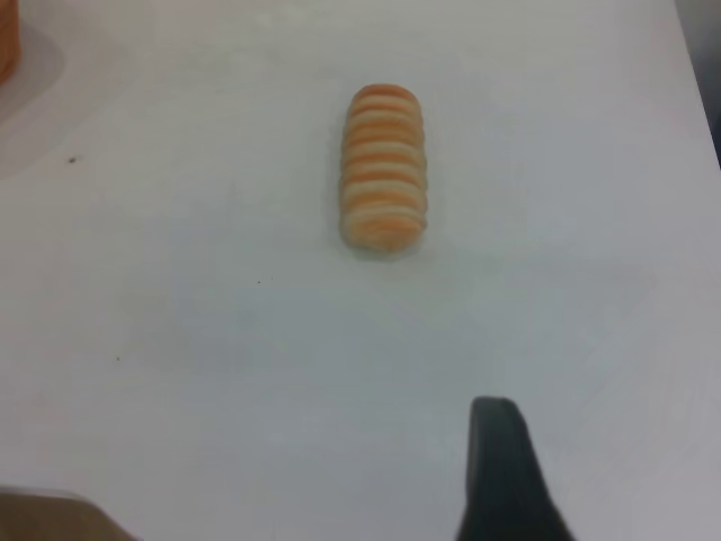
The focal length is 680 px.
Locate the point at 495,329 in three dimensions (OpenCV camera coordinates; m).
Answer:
(0.096, 0.037, 0.469)

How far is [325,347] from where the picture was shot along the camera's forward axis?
1.491 feet

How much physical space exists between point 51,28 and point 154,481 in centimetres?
40.3

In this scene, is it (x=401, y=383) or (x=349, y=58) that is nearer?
(x=401, y=383)

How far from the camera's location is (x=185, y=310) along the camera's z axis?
1.515 ft

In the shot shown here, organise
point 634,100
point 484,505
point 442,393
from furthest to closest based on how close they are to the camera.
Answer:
point 634,100, point 442,393, point 484,505

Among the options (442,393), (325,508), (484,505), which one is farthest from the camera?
(442,393)

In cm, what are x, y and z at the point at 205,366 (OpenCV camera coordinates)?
(-9.6, 5.8, 44.2)

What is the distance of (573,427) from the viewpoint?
0.44 metres

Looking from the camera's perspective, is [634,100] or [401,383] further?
[634,100]

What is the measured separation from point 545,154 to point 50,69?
1.338ft

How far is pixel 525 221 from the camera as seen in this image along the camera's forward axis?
0.52m

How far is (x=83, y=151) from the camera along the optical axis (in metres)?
0.52

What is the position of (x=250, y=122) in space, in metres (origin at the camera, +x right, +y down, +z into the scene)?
(-0.083, -0.123, 0.549)

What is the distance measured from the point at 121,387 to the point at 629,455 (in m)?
0.32

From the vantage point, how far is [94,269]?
1.552 ft

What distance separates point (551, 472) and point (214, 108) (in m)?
0.37

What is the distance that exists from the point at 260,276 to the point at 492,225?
0.579ft

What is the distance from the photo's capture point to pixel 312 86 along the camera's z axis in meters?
0.57

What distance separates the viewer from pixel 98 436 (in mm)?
416

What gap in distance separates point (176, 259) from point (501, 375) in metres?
0.24

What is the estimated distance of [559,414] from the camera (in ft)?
1.45

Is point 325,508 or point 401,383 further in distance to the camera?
point 401,383
